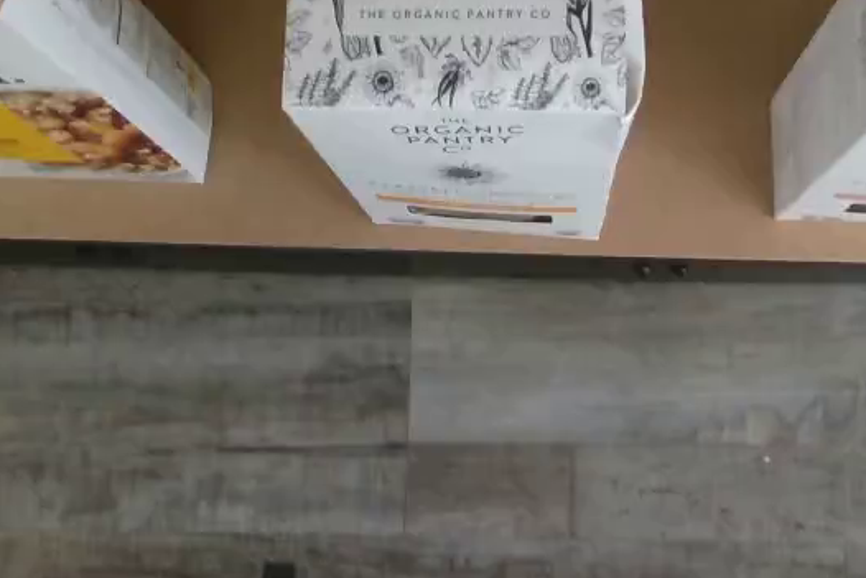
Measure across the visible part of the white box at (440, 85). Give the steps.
Actual size ≈ 12.2 cm
Edge pixels: (286, 78), (639, 95)
Size in the image = sqrt((639 - 286)^2 + (95 - 78)^2) = 353 px
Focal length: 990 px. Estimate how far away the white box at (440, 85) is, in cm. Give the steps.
Depth = focal length * actual size / size in the image = 990 * 12.2 / 353 = 34.2 cm
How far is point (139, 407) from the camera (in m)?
0.585
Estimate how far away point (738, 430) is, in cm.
56.8
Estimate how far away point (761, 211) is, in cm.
51.5
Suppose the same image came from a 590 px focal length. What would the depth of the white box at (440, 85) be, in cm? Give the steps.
Depth = focal length * actual size / size in the image = 590 * 12.2 / 353 = 20.4 cm
